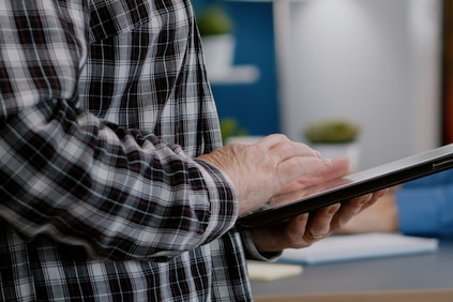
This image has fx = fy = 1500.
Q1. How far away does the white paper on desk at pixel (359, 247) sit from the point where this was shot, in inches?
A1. Estimated at 93.1 in.

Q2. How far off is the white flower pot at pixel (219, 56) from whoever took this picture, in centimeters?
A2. The camera is 444.4 cm from the white flower pot at pixel (219, 56).

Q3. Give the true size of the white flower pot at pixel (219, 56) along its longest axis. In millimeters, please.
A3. I'd put the white flower pot at pixel (219, 56) at 137 mm.

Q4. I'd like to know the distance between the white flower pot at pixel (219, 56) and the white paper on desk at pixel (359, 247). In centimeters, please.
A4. I'd say 214.7 cm.

